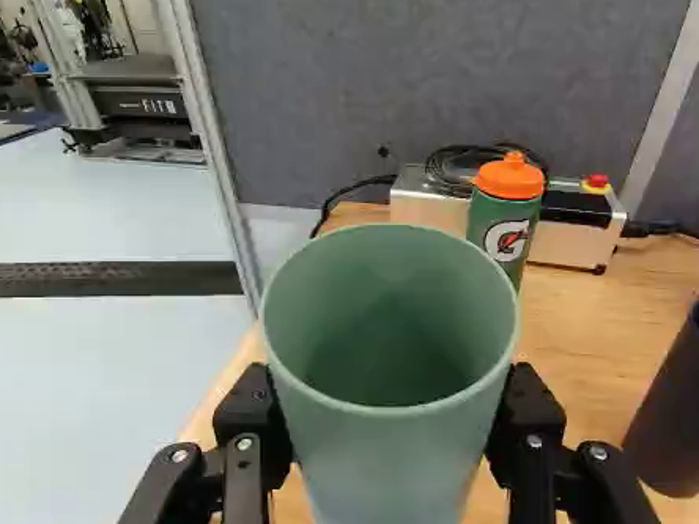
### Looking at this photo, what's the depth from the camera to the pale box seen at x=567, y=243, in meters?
0.535 meters

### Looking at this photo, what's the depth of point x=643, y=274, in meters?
0.537 meters

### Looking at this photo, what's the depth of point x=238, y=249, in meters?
1.005 meters

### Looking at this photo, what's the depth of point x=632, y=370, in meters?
0.393 meters

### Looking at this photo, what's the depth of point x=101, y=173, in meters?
2.962 meters

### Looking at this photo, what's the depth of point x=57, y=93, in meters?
2.934 meters

